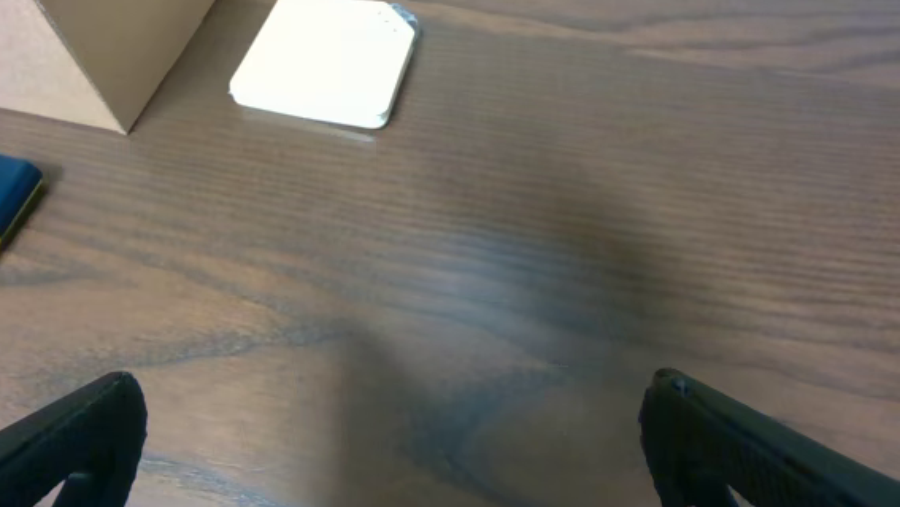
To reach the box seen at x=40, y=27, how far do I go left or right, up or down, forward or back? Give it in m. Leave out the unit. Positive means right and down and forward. (-0.133, -0.058, 0.135)
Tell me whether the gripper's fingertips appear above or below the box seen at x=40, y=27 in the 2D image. below
